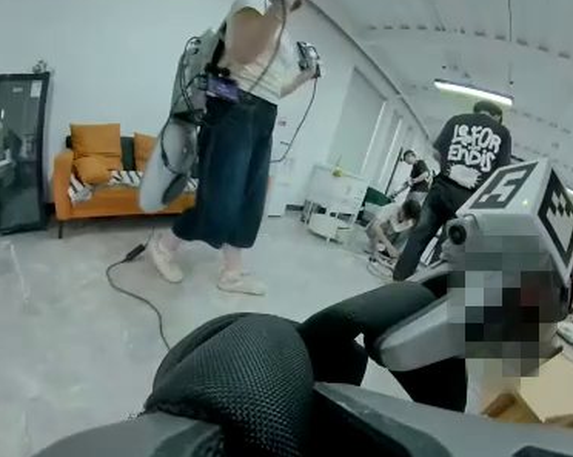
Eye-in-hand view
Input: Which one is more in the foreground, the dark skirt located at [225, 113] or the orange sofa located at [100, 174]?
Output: dark skirt
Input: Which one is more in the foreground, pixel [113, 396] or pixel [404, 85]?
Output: pixel [113, 396]
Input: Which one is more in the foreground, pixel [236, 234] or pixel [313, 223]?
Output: pixel [236, 234]
